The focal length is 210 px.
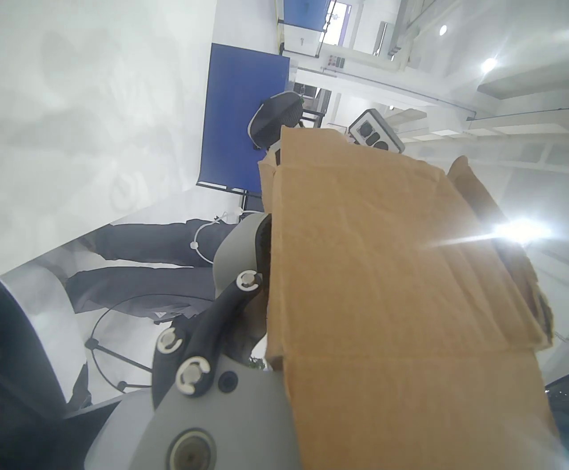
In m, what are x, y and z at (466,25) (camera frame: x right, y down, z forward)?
(3.855, -4.237, 3.686)

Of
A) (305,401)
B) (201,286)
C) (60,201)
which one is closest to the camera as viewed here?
(305,401)

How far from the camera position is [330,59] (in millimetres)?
4725

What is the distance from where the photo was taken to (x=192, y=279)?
78.9 centimetres

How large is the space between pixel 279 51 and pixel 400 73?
287.9 centimetres

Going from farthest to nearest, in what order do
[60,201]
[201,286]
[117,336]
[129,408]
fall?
[117,336]
[201,286]
[129,408]
[60,201]

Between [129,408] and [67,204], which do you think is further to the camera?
[129,408]

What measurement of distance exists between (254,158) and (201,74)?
0.258m

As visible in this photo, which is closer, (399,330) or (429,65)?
(399,330)

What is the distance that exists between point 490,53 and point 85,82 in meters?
6.180

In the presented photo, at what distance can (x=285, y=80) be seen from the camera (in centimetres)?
61.0

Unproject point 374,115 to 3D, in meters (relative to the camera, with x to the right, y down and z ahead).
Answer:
(0.116, -0.142, 0.246)

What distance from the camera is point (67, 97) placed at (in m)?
0.196

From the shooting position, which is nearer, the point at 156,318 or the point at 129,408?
the point at 129,408

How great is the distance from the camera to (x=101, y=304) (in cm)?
79.2

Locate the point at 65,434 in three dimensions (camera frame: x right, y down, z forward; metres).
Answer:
(-0.466, 0.440, 0.402)

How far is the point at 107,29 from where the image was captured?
21.7 cm

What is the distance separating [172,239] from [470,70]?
6072 mm

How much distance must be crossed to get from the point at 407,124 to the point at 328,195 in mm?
7101

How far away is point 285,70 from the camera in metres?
0.602

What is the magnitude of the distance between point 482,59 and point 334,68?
2874mm

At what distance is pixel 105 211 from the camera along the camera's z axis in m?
0.284

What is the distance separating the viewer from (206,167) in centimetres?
63.1
